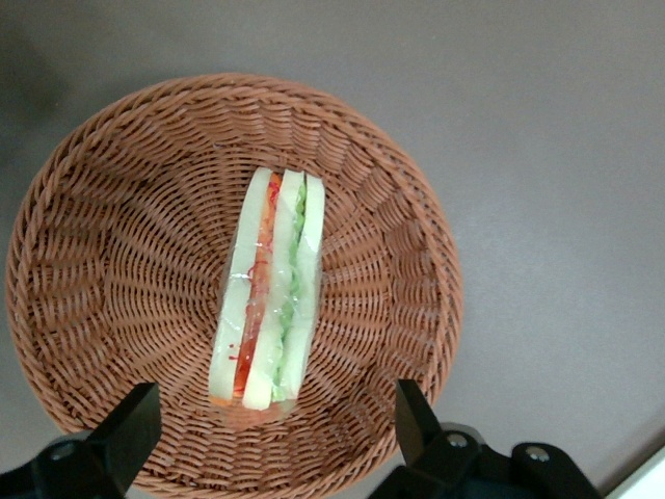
Operator: fingertips—the basket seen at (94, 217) distance?
Robot: 204 millimetres from the fingertips.
Operator: how much do we translate the arm in the plane normal to the approach direction to target the sandwich
Robot: Needs 22 millimetres to the left and 23 millimetres up to point at the sandwich.
Operator: depth from camera for the sandwich
Robot: About 209 millimetres.
